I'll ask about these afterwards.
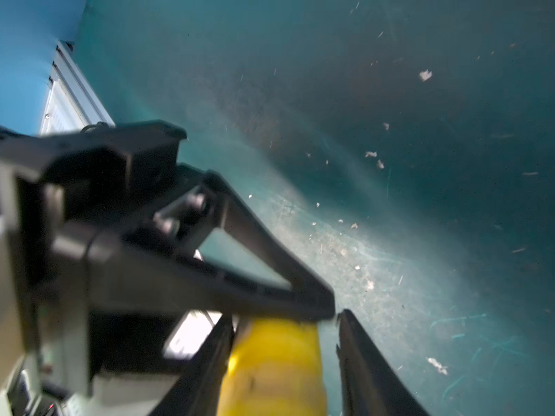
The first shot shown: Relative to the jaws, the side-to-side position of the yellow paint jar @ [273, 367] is 0.3 centimeters left.
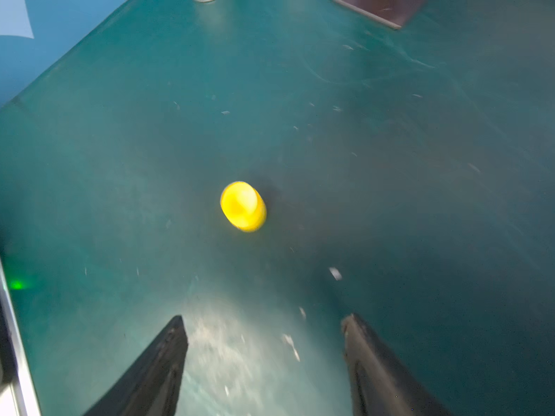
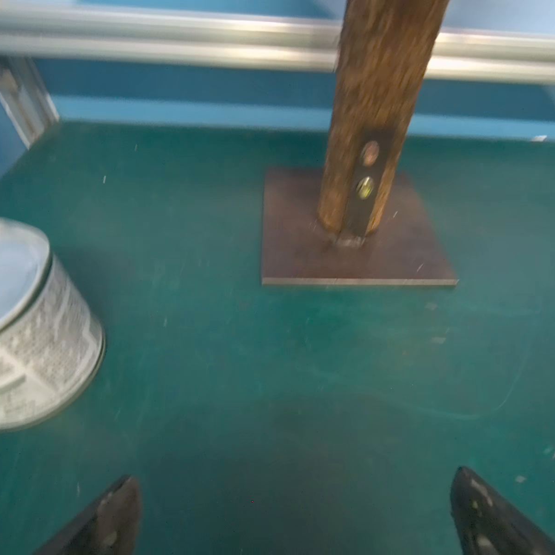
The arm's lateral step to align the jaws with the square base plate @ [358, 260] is 4.8 centimeters right.
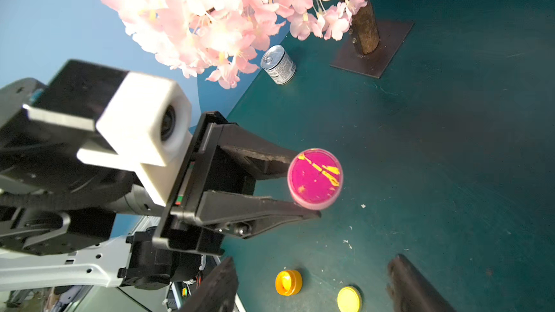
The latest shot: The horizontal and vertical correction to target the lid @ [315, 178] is 0.3 centimeters right and 1.4 centimeters up.
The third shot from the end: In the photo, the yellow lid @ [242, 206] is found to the left of the gripper.
